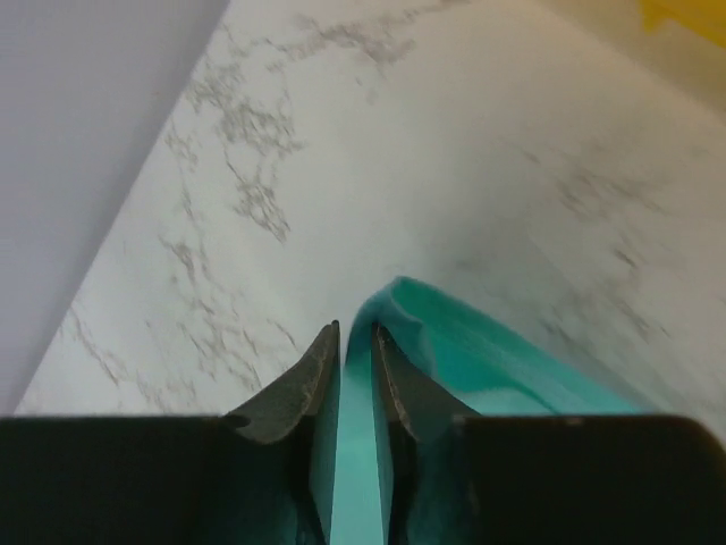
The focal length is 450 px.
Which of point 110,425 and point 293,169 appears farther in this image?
point 293,169

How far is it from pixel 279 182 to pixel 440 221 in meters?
0.101

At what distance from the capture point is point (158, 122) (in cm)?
31.2

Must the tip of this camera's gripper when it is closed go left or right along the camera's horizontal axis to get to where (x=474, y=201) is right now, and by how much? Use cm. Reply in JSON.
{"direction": "right", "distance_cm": 4.9}

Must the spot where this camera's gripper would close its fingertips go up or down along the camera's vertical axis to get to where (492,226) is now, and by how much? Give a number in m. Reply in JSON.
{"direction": "up", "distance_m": 0.040}

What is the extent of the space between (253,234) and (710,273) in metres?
0.214

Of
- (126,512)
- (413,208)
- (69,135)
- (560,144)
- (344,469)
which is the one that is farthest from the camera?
(69,135)

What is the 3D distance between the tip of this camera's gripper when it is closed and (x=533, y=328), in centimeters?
7.2

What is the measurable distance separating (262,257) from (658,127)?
0.641 feet

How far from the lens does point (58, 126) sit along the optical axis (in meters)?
0.277

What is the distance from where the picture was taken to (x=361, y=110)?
0.213 metres

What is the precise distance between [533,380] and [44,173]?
0.326m

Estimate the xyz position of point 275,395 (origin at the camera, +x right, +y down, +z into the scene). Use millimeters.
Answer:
(-17, 24, 88)

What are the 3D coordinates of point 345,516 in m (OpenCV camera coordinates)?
(-0.008, 0.123, 0.223)

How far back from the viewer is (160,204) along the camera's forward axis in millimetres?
318

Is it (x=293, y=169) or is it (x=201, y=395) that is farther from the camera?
(x=201, y=395)

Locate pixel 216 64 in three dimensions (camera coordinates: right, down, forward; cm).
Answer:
(-9.0, -13.1, 27.4)

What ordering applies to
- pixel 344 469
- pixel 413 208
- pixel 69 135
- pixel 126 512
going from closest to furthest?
pixel 126 512 → pixel 413 208 → pixel 344 469 → pixel 69 135

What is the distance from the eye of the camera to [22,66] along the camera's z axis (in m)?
0.240

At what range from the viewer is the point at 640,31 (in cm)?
14.6

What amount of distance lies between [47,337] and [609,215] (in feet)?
1.633

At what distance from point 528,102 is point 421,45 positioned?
56mm

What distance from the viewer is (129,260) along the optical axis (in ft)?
1.133

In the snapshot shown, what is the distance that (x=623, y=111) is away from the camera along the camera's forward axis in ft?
0.492

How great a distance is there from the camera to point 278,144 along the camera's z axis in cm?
24.6

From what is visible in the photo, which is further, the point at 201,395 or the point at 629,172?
the point at 201,395

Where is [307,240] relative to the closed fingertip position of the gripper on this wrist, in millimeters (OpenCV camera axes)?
(-26, -39, 87)
